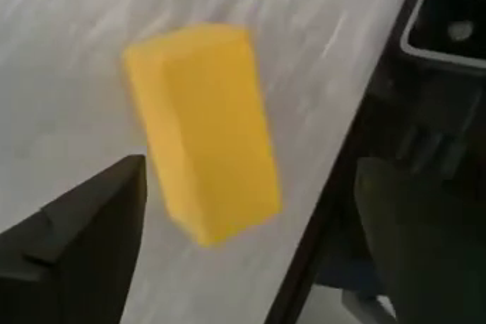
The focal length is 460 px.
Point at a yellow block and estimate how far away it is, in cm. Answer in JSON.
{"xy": [205, 130], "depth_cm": 13.0}
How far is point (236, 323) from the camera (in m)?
0.195
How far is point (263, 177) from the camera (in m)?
0.143
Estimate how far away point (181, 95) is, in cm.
12.5
